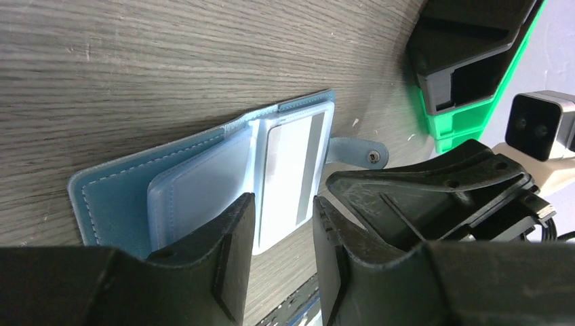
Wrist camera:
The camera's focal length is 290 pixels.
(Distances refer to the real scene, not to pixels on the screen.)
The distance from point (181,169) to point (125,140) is 2.1 cm.
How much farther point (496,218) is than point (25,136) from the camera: 11.3 cm.
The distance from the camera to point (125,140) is 10.1 cm.
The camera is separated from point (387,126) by 33.1 cm.
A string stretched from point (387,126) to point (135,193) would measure 28.6 cm.
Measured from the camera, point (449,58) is 24.5 cm away.
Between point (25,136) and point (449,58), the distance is 27.9 cm.
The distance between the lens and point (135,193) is 10.7 cm.
